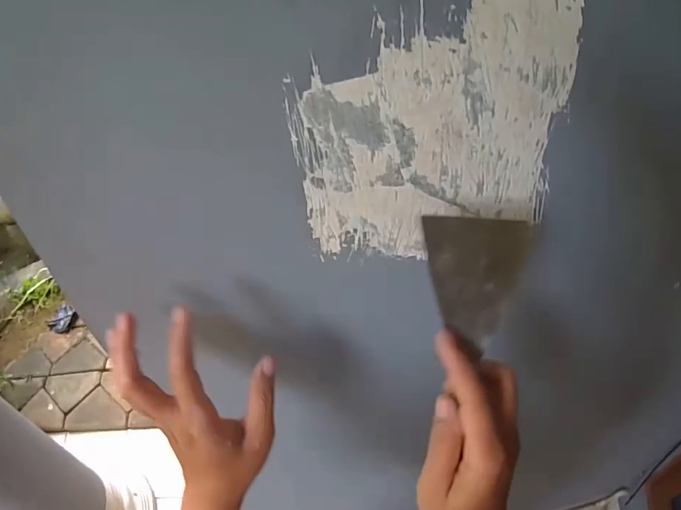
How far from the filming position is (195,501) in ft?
0.946

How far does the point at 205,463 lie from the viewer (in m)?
0.281

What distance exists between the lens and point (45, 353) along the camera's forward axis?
5.532 feet

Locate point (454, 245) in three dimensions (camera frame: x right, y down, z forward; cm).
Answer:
(6.9, -0.7, 26.4)

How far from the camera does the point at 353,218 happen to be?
303 millimetres

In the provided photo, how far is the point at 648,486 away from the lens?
0.985m

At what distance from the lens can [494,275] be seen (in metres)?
0.267

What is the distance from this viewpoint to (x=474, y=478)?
0.237 meters

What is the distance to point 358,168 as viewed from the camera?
275 millimetres

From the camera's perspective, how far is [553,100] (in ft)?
0.831
